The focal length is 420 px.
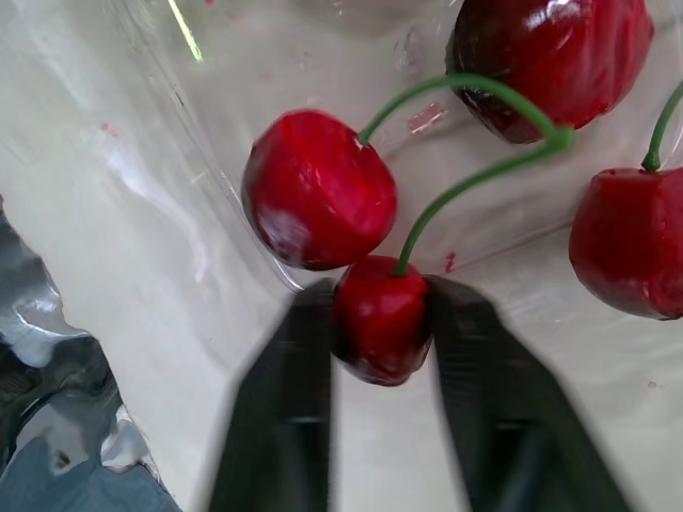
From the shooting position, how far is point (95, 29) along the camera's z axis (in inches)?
3.51

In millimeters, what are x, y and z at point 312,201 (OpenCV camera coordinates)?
(-5, -10, 74)

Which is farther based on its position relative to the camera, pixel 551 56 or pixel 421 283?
pixel 421 283

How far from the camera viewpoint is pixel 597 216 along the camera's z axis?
81mm

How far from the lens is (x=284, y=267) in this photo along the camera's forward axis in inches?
4.20

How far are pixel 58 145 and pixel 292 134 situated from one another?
0.064m

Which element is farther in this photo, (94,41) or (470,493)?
(94,41)

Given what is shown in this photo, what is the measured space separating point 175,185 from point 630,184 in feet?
0.316

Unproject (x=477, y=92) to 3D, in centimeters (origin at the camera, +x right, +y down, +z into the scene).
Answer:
(2.3, -2.7, 7.0)

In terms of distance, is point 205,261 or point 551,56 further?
point 205,261

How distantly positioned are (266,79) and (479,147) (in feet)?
0.159

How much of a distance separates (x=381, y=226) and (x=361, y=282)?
1.5 centimetres

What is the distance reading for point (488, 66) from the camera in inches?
2.65

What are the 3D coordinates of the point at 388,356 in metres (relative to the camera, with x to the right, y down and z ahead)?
(0.010, 0.021, 0.087)

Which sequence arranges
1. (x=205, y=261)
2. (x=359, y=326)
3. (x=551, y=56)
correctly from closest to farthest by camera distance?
1. (x=551, y=56)
2. (x=359, y=326)
3. (x=205, y=261)

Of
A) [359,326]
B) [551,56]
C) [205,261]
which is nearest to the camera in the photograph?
[551,56]

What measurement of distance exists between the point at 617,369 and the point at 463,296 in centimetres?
5.2

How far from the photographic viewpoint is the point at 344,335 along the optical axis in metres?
0.089

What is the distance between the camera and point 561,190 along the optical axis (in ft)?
0.306

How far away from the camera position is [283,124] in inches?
2.96

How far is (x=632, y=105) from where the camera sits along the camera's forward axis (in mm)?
85

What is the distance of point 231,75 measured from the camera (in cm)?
9.2

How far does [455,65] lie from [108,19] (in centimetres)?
7.2
